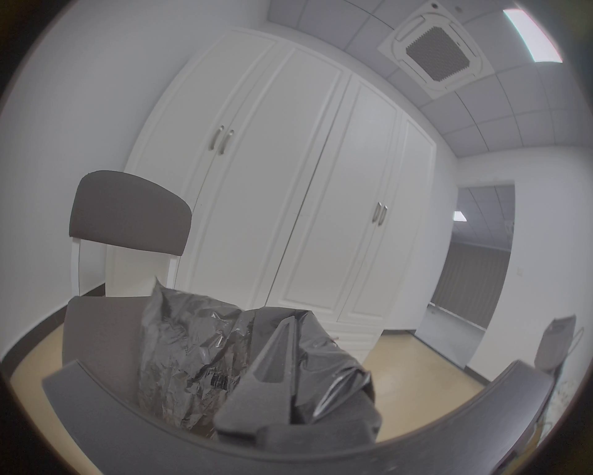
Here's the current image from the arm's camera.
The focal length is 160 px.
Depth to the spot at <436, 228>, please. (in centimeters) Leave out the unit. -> 170.9
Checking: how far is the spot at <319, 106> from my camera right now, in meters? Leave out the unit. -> 0.611
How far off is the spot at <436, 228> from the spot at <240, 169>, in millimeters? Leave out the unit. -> 2373
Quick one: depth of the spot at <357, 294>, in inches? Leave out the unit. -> 31.2
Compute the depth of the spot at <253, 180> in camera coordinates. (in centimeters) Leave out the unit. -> 59.3
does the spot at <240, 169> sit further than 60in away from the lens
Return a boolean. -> False
